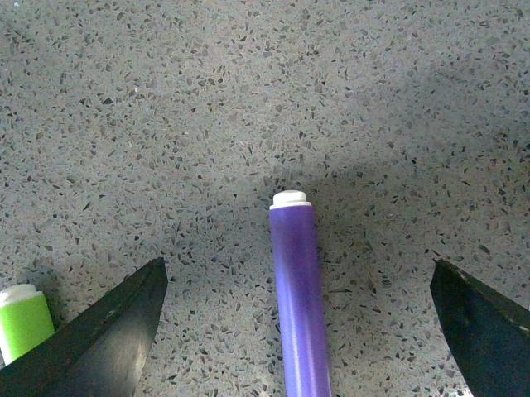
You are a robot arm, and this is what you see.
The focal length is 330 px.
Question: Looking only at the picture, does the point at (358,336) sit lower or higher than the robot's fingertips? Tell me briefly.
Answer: The point at (358,336) is lower in the picture.

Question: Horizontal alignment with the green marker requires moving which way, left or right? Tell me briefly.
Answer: The green marker? left.

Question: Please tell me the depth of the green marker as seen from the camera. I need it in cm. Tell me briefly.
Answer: It's 11.3 centimeters away.

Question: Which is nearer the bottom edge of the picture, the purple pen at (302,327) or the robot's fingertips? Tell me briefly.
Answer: The purple pen at (302,327) is closer to the bottom edge than the robot's fingertips.

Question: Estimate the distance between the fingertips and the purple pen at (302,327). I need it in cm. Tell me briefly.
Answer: roughly 2.3 centimeters

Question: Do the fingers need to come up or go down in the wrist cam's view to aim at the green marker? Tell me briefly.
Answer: The answer is down.

